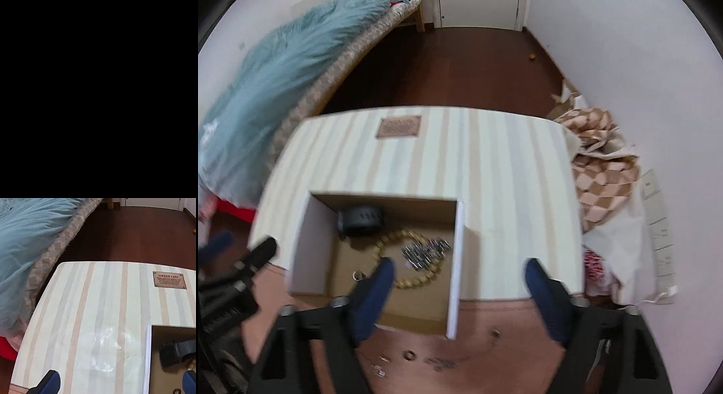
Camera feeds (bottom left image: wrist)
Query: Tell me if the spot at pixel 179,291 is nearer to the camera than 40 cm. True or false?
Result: true
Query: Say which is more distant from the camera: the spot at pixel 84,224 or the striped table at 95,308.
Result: The spot at pixel 84,224, it's more distant.
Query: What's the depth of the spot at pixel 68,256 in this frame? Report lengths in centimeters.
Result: 123.3 cm, roughly.
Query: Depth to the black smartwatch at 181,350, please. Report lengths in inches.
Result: Maybe 6.6 in.
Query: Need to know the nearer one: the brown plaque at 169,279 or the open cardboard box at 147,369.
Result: That would be the open cardboard box.
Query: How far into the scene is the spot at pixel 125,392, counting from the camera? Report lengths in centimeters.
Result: Around 18.8 cm.
